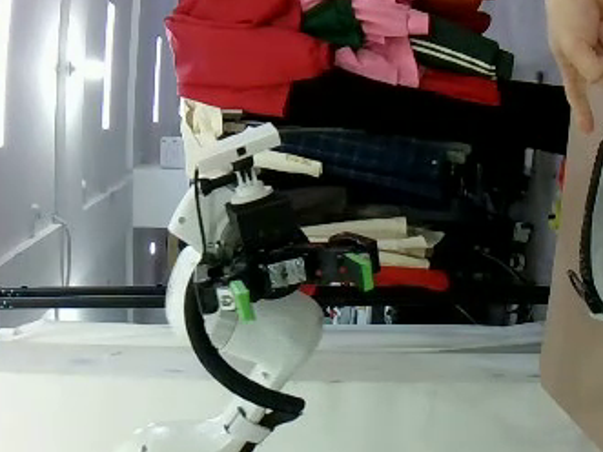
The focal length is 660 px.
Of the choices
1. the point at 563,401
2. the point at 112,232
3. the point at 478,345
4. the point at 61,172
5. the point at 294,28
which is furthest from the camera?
the point at 112,232

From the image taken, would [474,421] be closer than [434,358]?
Yes

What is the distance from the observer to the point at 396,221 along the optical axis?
1.901m

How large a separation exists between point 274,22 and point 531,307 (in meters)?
1.671

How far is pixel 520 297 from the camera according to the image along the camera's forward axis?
7.780ft

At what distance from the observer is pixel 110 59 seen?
4.541 m

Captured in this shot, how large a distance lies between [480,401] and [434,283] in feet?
1.288

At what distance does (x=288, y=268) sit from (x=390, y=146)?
1.338 m

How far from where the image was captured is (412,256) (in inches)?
76.81

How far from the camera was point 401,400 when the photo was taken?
187.7cm

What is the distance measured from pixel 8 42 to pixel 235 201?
2733mm

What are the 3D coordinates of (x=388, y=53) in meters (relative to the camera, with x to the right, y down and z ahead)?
(0.225, -0.455, 1.693)

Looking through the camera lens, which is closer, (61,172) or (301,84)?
(301,84)

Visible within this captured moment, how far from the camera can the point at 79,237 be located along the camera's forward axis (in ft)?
13.183

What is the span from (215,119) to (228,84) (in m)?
0.133

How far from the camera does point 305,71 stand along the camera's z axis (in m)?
1.662

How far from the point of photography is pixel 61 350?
1.937 meters

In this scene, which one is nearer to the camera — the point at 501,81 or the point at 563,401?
the point at 563,401

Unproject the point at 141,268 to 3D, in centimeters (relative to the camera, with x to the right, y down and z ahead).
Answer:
(-133.8, 34.0, 541.2)

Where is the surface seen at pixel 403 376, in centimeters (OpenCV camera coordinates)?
(30.1, 44.1, 190.2)

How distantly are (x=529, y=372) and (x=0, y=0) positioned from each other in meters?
2.654

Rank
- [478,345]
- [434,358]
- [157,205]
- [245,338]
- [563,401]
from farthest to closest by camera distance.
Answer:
[157,205] > [478,345] > [434,358] > [563,401] > [245,338]

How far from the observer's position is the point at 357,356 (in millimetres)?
2046
